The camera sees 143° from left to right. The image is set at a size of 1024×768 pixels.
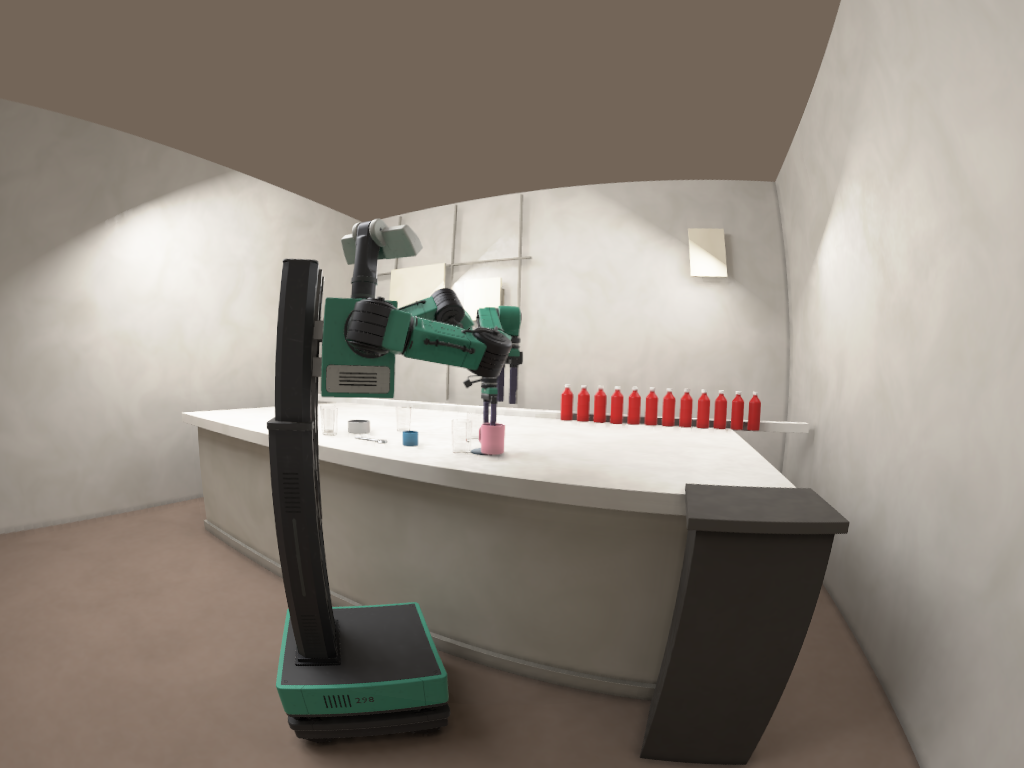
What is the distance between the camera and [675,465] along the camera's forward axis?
1.212 meters

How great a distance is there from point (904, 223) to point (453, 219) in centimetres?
347.0

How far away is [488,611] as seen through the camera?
1178 millimetres

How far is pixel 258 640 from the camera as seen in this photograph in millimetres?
1088

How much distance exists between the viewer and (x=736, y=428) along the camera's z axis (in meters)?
2.054

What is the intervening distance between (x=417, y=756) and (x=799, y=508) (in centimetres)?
110.4

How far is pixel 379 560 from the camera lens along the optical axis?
1.345 m

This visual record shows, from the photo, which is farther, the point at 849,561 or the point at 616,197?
the point at 616,197

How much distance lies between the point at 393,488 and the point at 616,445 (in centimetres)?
87.3

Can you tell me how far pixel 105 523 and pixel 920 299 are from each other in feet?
13.632

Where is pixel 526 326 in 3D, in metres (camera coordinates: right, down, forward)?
(0.119, -0.472, 3.333)

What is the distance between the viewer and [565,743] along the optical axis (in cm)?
80.3

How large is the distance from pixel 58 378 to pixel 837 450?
4421 millimetres

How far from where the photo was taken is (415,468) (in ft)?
3.885

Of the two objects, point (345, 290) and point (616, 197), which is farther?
point (345, 290)

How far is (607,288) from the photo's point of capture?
10.079 feet

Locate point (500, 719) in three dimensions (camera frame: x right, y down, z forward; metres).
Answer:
(-0.033, 0.971, 0.905)

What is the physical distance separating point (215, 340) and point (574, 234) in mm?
2981

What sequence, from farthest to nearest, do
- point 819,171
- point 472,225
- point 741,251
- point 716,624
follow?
point 472,225, point 741,251, point 819,171, point 716,624

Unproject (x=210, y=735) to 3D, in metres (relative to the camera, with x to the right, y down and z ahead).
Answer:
(-0.819, 0.955, 0.590)

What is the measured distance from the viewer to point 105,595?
0.962m

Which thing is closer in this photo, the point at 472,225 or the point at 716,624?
the point at 716,624

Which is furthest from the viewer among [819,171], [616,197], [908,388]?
[616,197]
